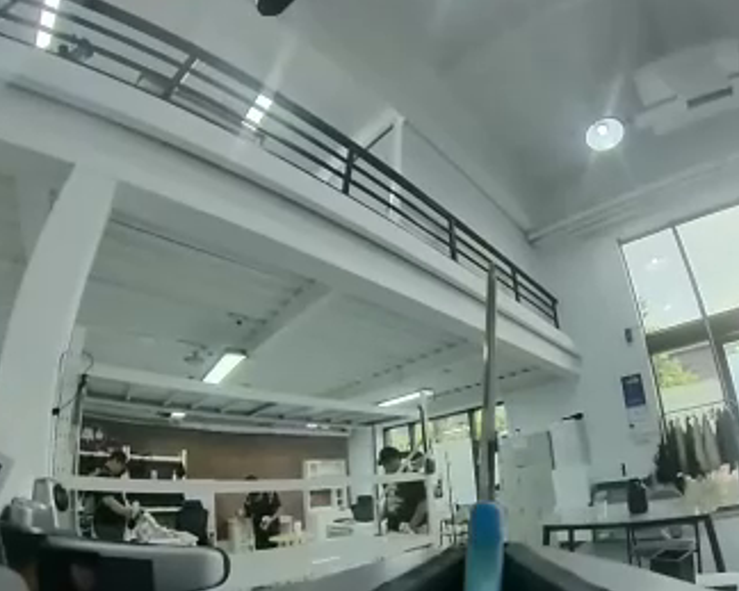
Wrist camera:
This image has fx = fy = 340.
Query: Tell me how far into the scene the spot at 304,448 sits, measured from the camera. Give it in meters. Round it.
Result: The spot at 304,448 sits about 6.76 m away.
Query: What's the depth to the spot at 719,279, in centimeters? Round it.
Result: I'd say 320 cm.
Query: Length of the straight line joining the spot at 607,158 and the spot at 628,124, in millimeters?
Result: About 818 mm.
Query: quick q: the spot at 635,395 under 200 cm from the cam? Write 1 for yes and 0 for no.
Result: 0
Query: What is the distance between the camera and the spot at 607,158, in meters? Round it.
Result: The spot at 607,158 sits about 4.70 m away.
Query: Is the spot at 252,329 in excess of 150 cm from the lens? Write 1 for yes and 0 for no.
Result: 1
